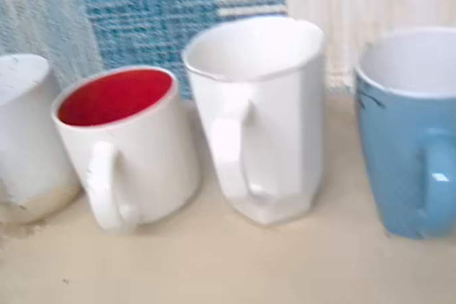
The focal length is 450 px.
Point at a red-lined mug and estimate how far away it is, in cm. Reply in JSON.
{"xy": [132, 152], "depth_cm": 28.4}
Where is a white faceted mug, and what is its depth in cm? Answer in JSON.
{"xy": [244, 98], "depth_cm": 23.5}
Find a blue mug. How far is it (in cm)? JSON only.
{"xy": [436, 138], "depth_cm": 21.5}
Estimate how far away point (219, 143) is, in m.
0.22
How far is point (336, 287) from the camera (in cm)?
26.7
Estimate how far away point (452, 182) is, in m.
0.20
